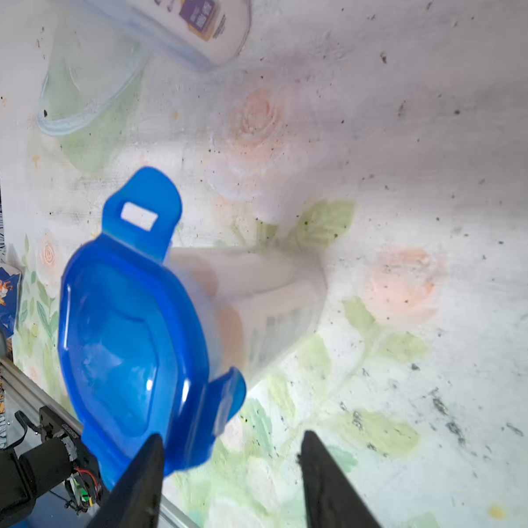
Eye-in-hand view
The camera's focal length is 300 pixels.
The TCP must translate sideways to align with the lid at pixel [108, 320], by 5 cm to the left.
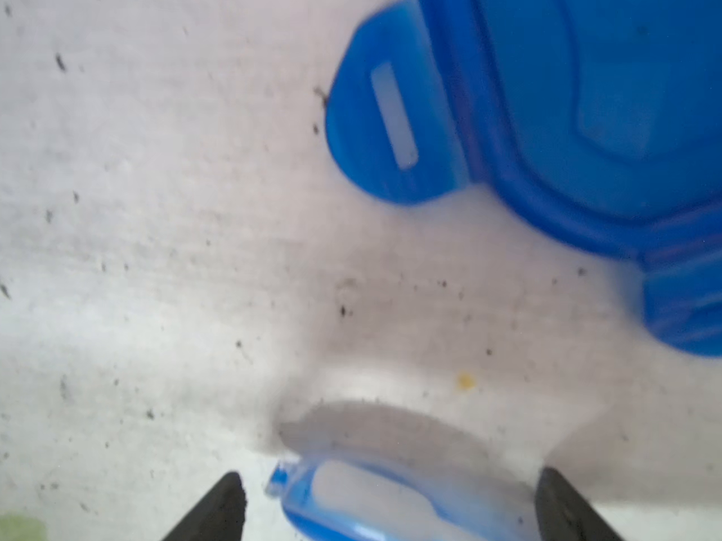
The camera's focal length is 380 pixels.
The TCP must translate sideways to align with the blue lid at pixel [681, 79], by 5 cm to the right.
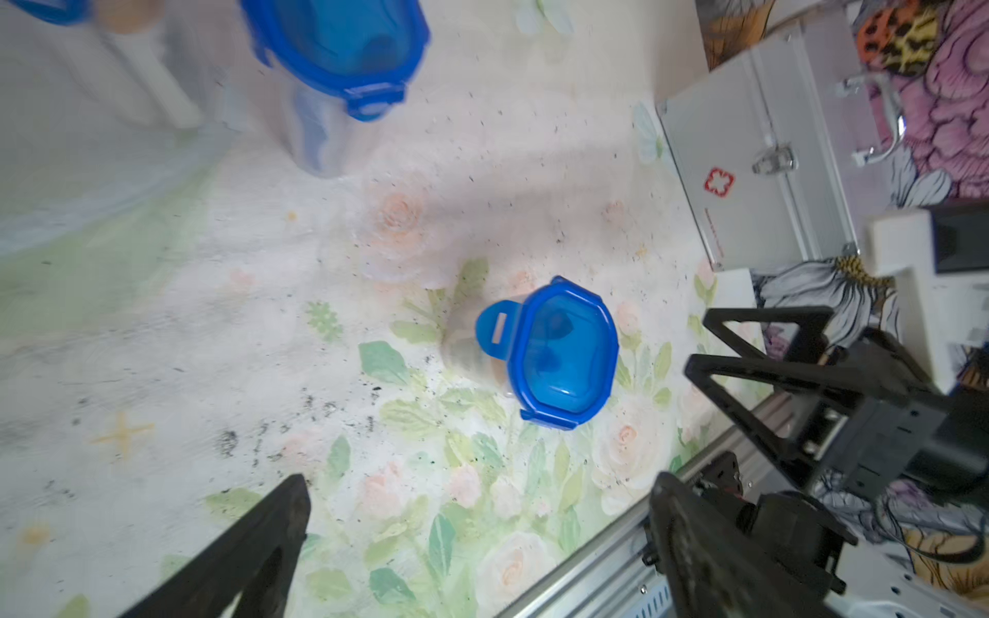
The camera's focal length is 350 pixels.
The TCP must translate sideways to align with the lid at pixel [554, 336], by 5 cm to the right.
